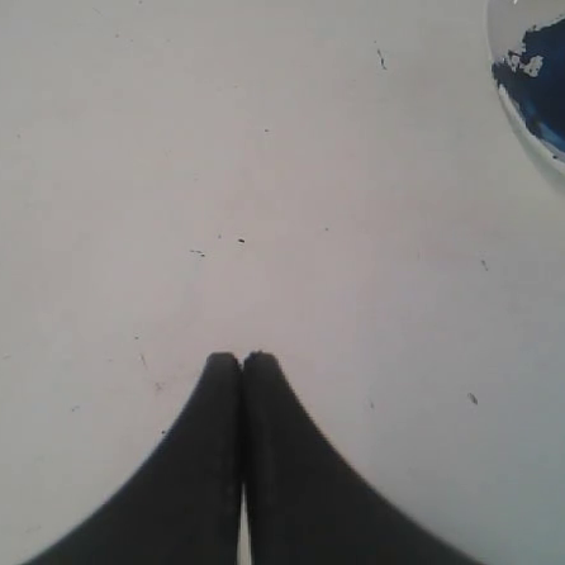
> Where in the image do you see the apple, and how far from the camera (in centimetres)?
I don't see an apple.
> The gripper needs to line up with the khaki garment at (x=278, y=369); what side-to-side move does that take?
I can't see the khaki garment here.
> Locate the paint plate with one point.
(x=559, y=166)
